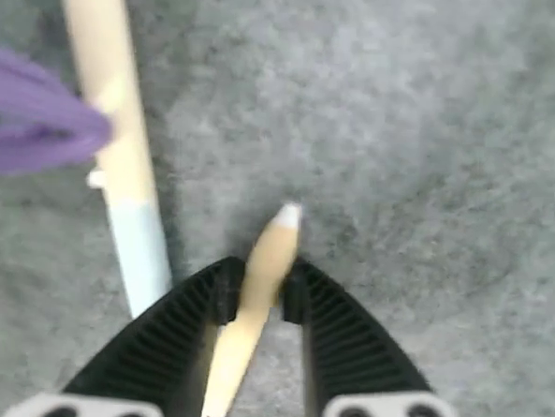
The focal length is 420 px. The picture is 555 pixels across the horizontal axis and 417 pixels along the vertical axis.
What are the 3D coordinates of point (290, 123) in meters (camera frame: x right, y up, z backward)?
(0.003, 0.022, -0.109)

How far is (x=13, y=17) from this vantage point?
0.101m

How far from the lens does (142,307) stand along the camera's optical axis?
0.116 meters

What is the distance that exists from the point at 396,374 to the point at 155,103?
0.084 m

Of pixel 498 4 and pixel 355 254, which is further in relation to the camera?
pixel 355 254

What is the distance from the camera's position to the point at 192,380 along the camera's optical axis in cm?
8.8

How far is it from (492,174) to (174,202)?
86 mm

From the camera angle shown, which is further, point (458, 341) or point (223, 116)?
point (458, 341)

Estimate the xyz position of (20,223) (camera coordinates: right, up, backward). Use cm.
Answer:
(-7.2, -0.4, -11.8)

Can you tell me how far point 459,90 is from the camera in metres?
0.106

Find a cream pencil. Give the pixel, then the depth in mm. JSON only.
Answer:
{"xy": [255, 287], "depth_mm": 117}

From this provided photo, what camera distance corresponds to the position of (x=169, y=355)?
88mm

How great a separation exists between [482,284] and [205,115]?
93 millimetres

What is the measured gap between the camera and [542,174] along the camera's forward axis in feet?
0.373

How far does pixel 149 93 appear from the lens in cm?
10.6

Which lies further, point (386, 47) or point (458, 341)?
point (458, 341)

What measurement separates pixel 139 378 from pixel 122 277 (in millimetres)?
49

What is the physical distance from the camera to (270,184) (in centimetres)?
11.4
